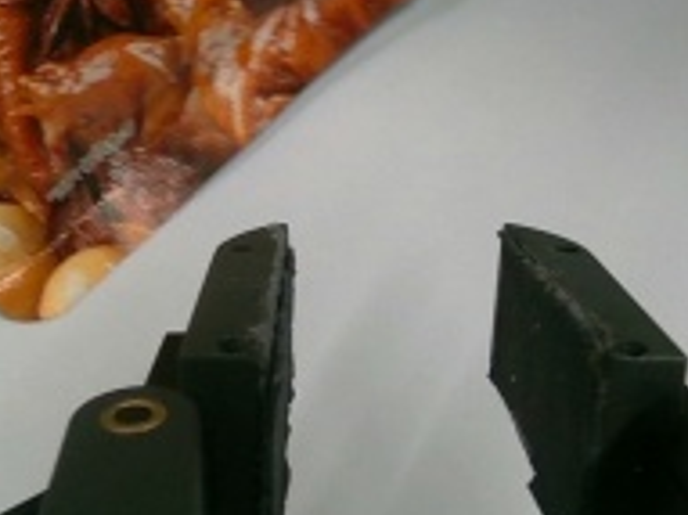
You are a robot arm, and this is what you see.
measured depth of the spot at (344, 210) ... 0.197 metres.
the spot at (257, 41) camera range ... 0.206 metres.
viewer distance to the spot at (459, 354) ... 0.176 metres.
